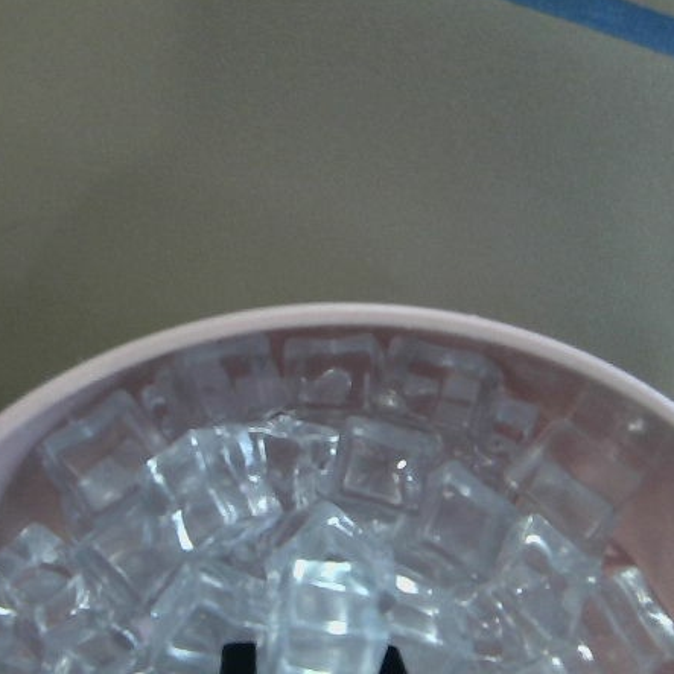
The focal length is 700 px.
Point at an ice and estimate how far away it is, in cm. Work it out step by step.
Position in the image: (330, 373)
Edge pixels: (285, 372), (378, 372)
Size in the image = 378 − 285 = 93 px
Physical size ≈ 2.3 cm
Depth = focal length × physical size / size in the image = 700 × 2.3 / 93 = 17.3 cm
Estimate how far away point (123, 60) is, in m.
0.203
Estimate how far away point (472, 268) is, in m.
0.213
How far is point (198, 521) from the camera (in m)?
0.163
